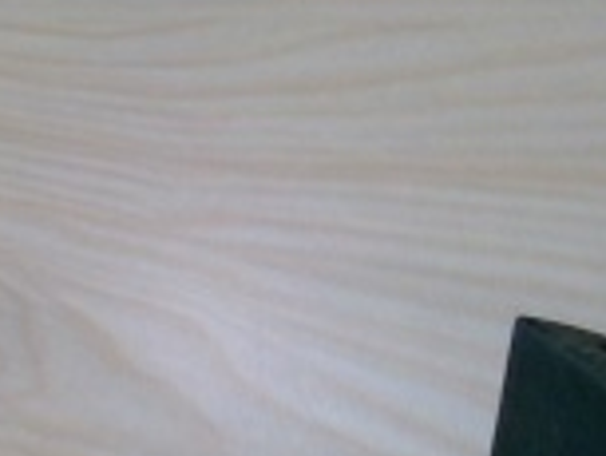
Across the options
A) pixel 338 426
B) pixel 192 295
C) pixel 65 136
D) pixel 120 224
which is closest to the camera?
pixel 338 426

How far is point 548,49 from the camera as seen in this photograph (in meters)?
0.241

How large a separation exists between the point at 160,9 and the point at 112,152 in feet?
0.236

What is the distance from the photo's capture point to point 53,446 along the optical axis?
8.02 inches

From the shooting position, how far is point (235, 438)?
192 mm

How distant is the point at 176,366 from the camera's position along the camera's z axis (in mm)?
209

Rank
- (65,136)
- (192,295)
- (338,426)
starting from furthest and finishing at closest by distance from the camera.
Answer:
(65,136) > (192,295) > (338,426)

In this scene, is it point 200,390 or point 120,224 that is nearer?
point 200,390

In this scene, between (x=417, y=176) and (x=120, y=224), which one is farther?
(x=120, y=224)

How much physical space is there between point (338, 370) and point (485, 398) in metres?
0.031

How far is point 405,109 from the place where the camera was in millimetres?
243

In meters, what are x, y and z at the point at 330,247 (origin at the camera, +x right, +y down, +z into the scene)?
(0.006, 0.005, 0.219)

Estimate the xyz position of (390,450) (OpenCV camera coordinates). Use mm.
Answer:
(17, 45, 180)

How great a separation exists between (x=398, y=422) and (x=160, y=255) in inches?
3.31

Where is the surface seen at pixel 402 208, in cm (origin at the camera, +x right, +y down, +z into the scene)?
(2.3, -0.4, 22.1)

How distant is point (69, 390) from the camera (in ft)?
0.703

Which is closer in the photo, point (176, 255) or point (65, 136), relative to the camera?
point (176, 255)

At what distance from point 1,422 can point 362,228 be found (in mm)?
105

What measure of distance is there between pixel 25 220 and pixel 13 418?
2.93 inches

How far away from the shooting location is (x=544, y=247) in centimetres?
20.2

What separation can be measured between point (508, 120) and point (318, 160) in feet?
0.154

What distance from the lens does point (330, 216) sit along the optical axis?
0.226m

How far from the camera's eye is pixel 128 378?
0.211m
